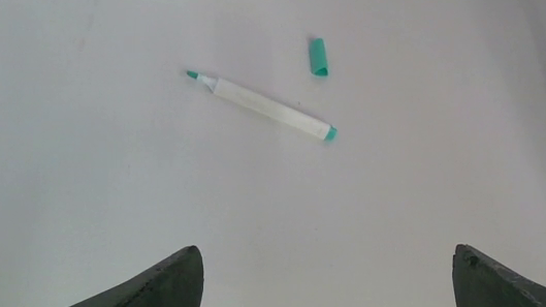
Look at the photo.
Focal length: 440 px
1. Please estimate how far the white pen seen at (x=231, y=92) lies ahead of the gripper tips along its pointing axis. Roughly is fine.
0.17 m
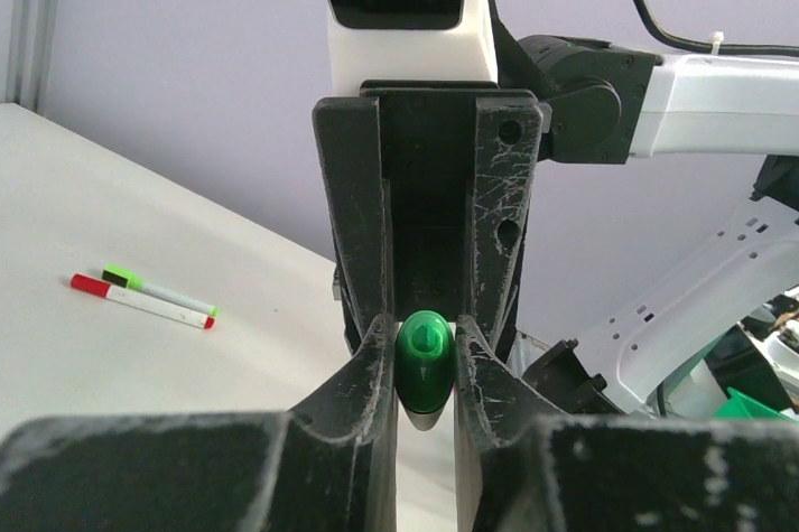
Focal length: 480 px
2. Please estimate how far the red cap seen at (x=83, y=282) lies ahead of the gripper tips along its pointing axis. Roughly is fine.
0.18 m
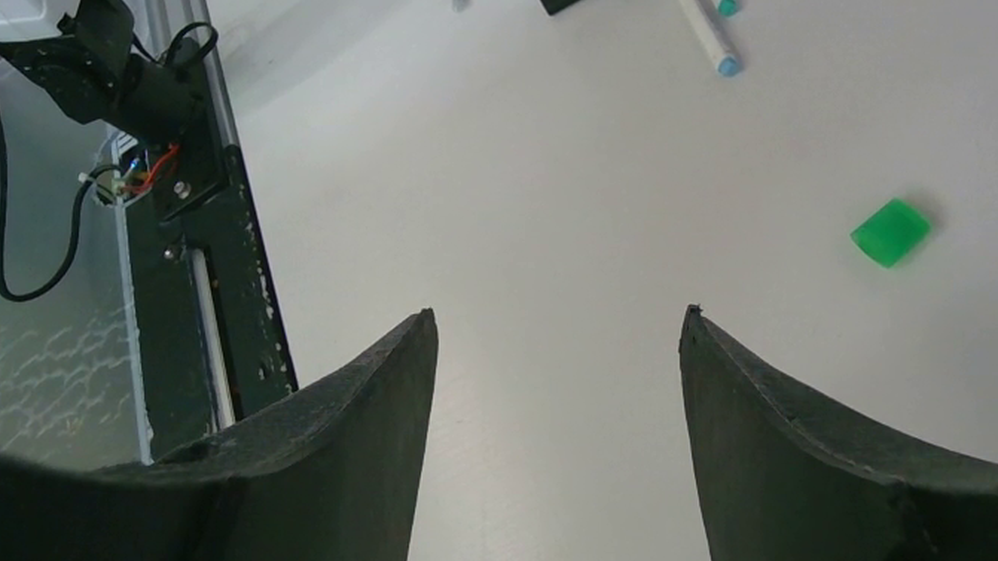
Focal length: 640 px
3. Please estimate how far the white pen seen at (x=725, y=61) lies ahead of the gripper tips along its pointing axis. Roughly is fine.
0.27 m
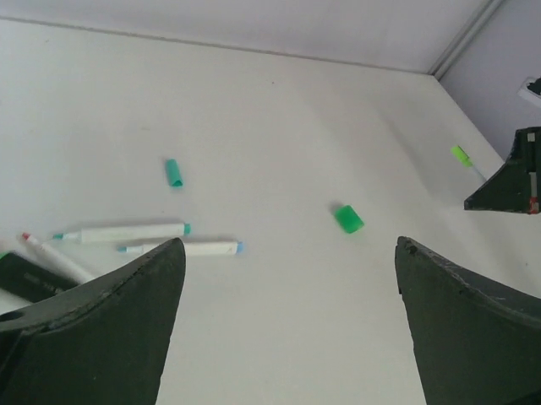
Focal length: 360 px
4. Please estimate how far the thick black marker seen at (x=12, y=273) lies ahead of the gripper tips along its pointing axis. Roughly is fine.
0.05 m
